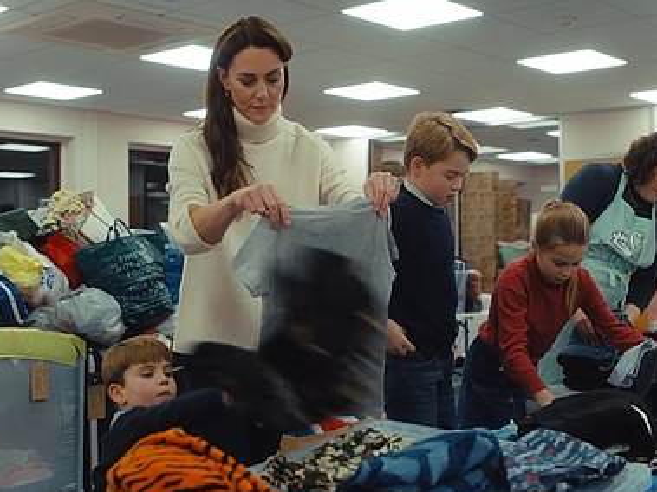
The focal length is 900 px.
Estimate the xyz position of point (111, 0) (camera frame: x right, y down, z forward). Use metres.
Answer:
(-1.07, -1.21, 4.48)

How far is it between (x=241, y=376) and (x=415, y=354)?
1.91 ft

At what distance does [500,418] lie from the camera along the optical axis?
197cm

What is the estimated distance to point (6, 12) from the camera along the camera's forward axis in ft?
15.7

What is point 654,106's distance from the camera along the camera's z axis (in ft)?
25.0

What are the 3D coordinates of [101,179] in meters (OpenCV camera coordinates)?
(-2.12, -0.63, 8.48)

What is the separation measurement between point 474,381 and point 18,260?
1501 mm

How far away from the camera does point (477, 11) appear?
4660mm

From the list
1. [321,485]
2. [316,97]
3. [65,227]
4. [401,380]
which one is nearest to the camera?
[321,485]

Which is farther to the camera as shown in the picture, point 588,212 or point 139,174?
point 139,174

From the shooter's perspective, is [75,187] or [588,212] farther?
[75,187]

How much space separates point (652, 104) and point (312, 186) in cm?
682

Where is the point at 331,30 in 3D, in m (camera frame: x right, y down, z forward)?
(0.02, -1.21, 5.03)

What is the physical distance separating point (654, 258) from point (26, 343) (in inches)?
68.0

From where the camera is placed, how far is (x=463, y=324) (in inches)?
182

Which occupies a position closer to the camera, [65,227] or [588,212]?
[588,212]

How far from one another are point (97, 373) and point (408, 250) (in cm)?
138

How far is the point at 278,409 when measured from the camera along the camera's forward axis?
124cm

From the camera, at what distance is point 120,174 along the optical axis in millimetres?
8607

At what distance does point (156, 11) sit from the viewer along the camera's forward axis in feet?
15.3

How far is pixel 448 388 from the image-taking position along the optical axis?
1871mm

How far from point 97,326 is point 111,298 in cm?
10

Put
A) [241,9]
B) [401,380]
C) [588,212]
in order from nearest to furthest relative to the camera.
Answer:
[401,380], [588,212], [241,9]
